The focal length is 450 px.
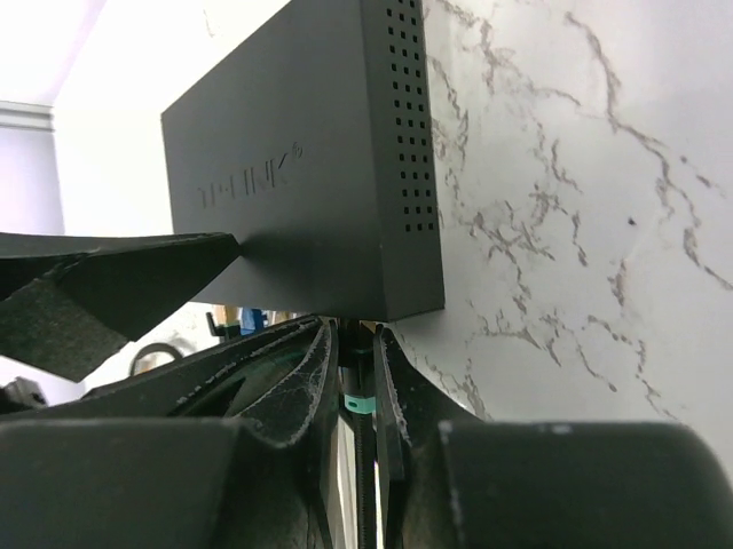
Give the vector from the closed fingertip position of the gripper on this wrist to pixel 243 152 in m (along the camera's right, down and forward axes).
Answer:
(-0.044, -0.068, 0.021)

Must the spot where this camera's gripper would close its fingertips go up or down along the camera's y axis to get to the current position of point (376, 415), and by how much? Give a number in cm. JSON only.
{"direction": "down", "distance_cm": 2.4}

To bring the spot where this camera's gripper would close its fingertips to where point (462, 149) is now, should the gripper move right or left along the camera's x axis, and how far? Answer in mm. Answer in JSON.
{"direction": "right", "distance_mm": 30}

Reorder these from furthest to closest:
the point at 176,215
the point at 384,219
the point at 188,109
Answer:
the point at 176,215
the point at 188,109
the point at 384,219

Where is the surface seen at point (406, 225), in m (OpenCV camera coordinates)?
(0.012, -0.014, 0.127)

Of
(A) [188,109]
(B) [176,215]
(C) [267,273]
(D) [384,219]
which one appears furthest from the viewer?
(B) [176,215]

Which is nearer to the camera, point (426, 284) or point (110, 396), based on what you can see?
point (110, 396)

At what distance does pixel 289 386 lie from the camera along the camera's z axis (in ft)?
0.310

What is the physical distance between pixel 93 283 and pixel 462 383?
0.120 metres

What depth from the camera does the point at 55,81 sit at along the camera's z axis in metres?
0.547

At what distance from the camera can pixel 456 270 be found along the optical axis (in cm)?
13.4

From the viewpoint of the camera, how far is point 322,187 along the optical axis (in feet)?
0.447

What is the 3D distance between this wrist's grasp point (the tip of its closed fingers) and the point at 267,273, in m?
0.044

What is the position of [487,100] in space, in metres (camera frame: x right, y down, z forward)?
(0.033, -0.047, 0.120)

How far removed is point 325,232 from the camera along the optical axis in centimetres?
13.7

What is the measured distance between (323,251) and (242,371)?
0.043 m

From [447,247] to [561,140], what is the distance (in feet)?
0.143

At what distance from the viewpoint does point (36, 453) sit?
3.3cm

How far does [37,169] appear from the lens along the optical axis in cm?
63.3

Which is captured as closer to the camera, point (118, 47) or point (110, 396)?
point (110, 396)

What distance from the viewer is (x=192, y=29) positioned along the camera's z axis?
9.88 inches

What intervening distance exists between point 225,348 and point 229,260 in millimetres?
63

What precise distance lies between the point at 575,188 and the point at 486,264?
0.103ft

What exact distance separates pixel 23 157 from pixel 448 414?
76.0 centimetres

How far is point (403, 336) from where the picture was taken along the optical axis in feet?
0.503

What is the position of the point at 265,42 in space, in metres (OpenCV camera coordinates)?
(-0.034, -0.079, 0.150)
